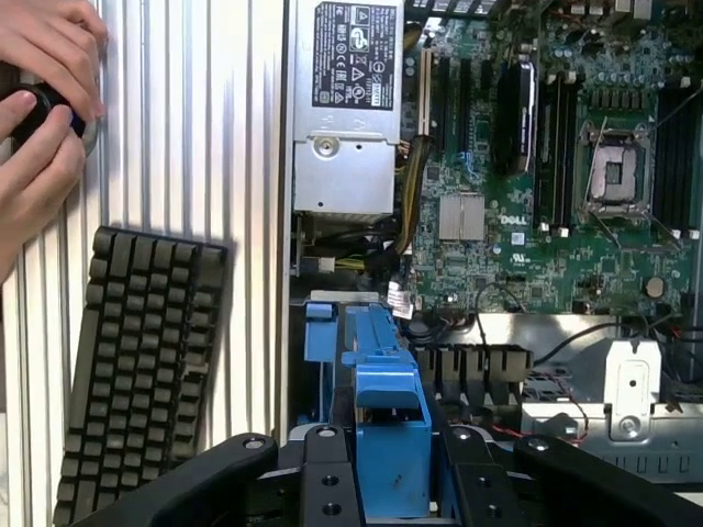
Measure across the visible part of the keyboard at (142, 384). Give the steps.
Real span ≈ 12.0 cm
Edges: (75, 375), (205, 394)
Apparent span = sqrt((205 - 75)^2 + (394 - 375)^2) = 131 px
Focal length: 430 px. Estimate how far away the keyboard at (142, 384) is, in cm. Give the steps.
Depth = focal length * real span / apparent span = 430 * 12.0 / 131 = 39.4 cm
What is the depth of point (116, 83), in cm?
42.6
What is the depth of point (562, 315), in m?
0.448
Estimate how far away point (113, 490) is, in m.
0.417
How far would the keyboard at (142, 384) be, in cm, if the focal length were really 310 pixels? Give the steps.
Depth = focal length * real span / apparent span = 310 * 12.0 / 131 = 28.4 cm
